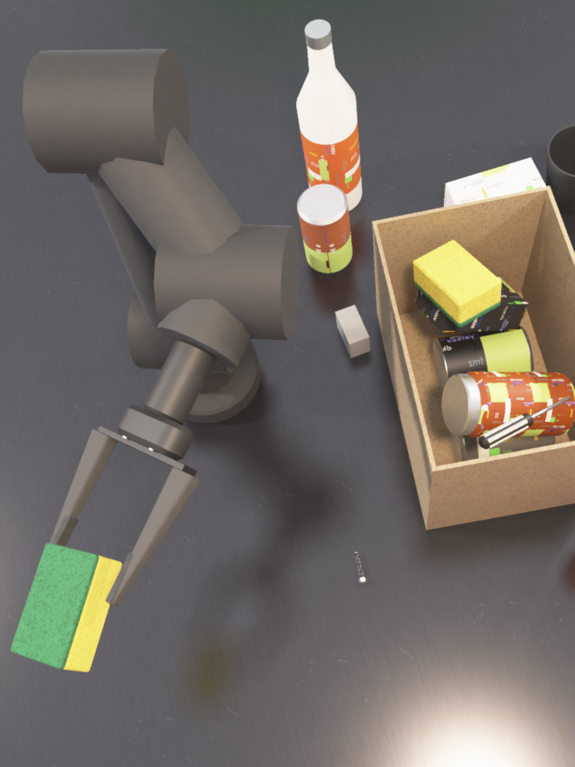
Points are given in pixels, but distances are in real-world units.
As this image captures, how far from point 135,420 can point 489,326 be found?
464 mm

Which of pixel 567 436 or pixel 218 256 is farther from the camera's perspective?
pixel 567 436

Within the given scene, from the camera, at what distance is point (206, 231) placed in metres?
0.70

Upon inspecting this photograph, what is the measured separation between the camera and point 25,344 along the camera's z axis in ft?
3.82

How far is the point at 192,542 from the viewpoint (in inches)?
39.81

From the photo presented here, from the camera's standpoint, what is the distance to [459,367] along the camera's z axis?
0.99 m

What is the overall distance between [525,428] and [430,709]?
1.080 ft

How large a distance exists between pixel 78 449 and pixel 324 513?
343 millimetres

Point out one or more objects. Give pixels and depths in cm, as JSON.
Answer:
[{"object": "can", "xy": [326, 228], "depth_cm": 105.0}]

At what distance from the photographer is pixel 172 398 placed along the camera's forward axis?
71.1 cm

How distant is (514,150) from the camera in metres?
1.20

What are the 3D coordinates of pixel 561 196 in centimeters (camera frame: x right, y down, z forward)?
(37.3, -25.4, 110.4)

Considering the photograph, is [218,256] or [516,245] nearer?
[218,256]

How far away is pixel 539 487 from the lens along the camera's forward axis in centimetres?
88.8

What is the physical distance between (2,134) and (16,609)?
78.2 cm

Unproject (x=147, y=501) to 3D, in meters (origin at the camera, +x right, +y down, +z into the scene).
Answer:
(-0.180, 0.151, 1.042)

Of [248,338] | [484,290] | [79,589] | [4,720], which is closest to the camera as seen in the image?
[79,589]

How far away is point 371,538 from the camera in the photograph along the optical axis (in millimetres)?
985
